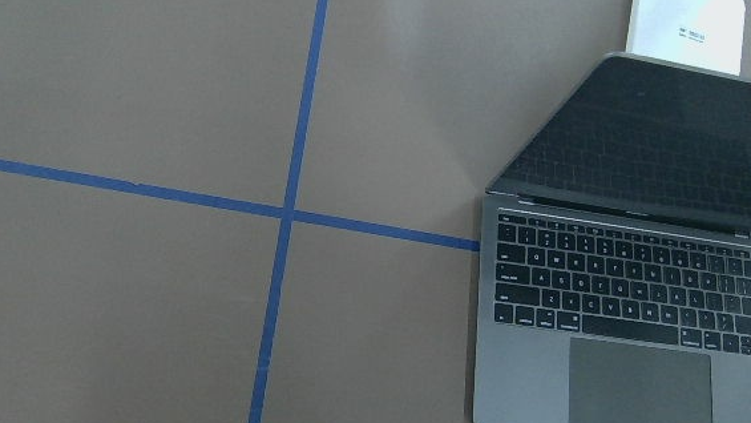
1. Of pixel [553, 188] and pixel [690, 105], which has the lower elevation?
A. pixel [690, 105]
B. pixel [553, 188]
B
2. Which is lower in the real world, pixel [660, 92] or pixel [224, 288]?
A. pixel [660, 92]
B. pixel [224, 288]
B
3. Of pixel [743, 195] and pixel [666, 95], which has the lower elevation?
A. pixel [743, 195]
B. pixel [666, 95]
A
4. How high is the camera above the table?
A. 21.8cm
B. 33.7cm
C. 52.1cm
C
